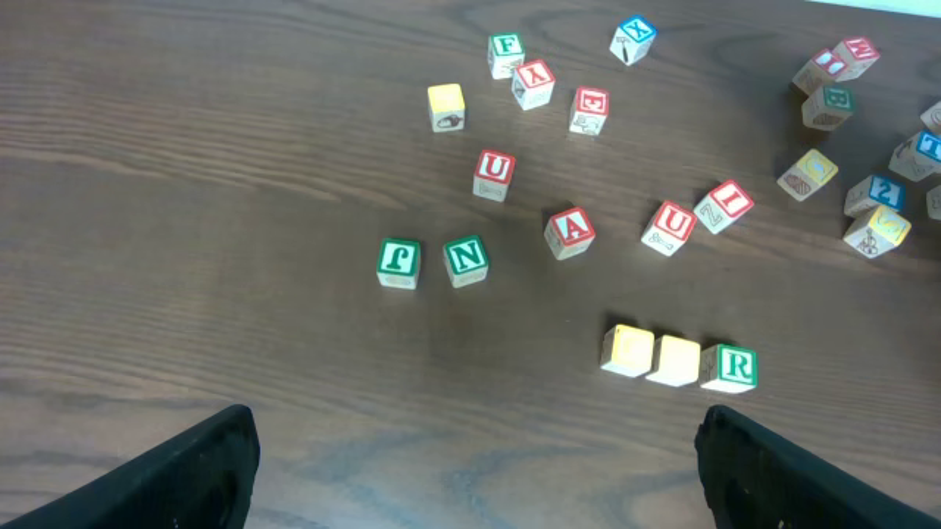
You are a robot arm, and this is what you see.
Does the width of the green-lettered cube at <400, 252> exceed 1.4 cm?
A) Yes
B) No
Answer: A
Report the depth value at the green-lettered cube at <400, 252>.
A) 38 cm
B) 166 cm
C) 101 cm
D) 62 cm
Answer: A
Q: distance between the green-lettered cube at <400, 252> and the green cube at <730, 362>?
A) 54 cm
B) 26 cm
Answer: B
